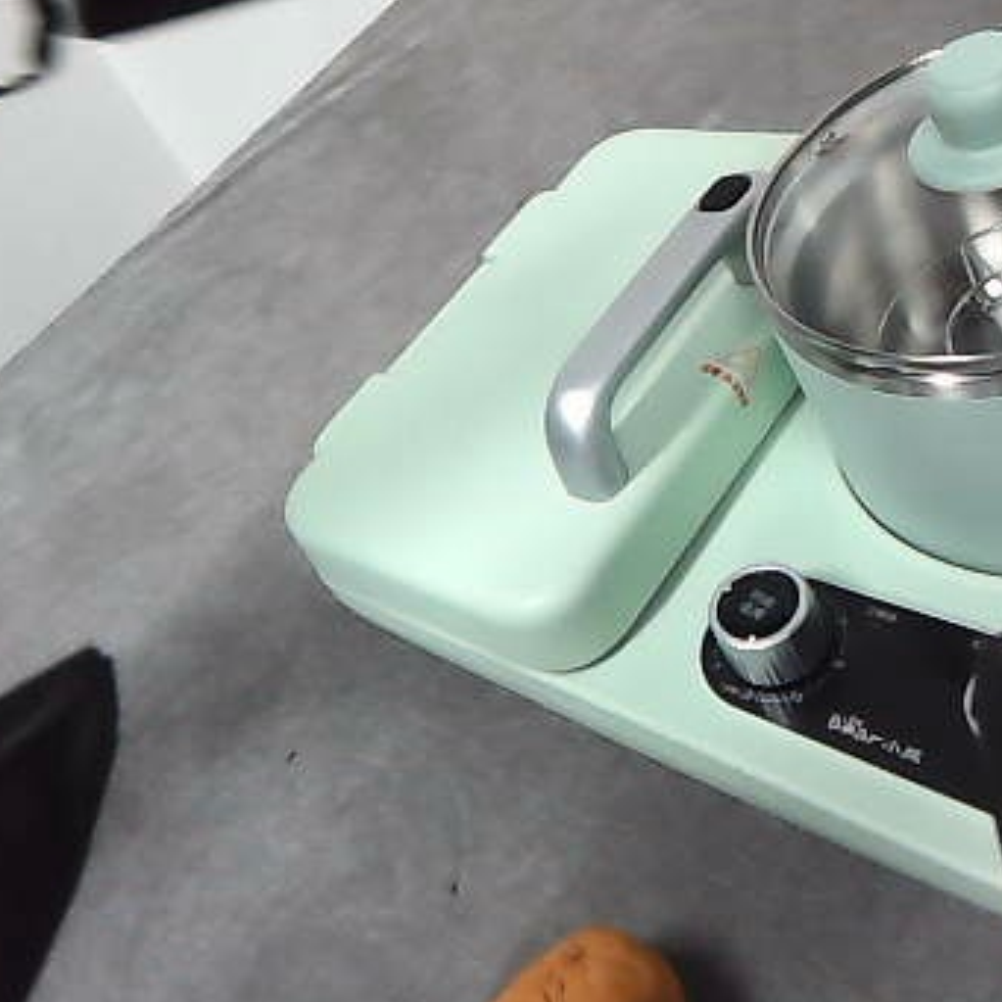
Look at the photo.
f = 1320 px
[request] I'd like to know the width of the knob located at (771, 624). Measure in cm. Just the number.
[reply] 3.3
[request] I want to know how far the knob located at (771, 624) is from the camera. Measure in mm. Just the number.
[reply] 400
